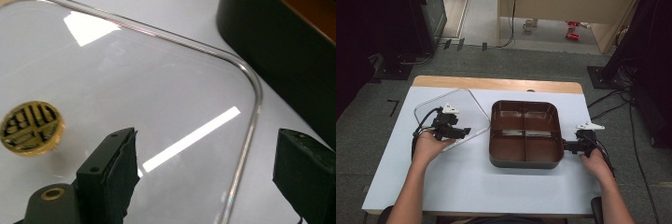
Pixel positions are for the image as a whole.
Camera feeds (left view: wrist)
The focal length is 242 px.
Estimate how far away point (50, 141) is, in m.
0.134
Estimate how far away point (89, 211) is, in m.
0.068
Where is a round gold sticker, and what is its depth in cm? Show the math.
Pixel: (31, 127)
Opposite edges: (0, 128), (63, 128)
Apparent span = 63 - 0 = 63 px
Physical span ≈ 3.5 cm
Distance = focal length * physical span / apparent span = 242 * 3.5 / 63 = 13.4 cm
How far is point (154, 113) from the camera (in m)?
0.183
